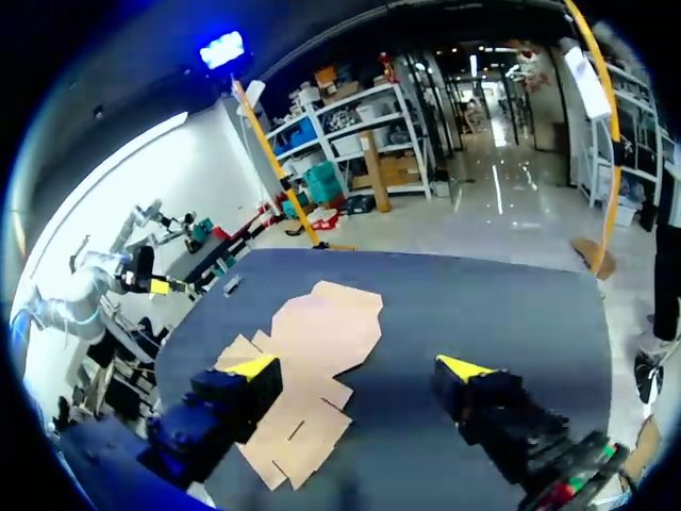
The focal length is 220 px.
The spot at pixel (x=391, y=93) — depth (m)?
about 1.935 m
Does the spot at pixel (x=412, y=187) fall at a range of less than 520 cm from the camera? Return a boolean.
true
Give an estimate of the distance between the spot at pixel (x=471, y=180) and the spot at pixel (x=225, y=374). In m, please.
about 3.189 m
